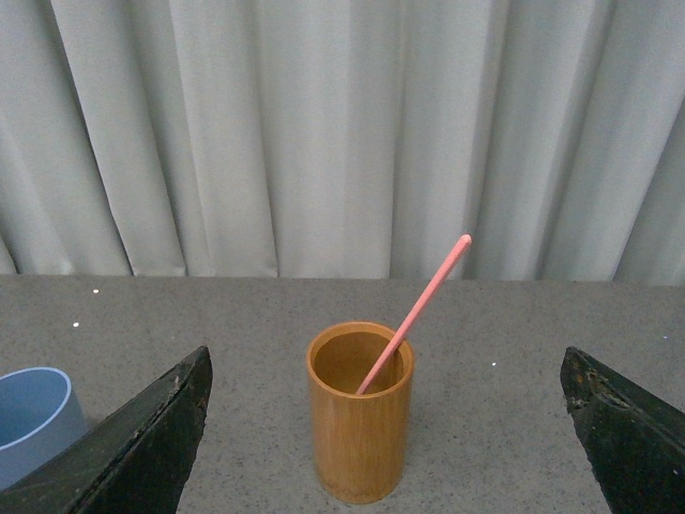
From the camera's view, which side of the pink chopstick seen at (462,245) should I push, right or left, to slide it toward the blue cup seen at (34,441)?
right
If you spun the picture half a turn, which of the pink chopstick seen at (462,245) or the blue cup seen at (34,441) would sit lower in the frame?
the pink chopstick
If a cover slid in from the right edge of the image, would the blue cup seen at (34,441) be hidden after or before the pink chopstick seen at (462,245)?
after
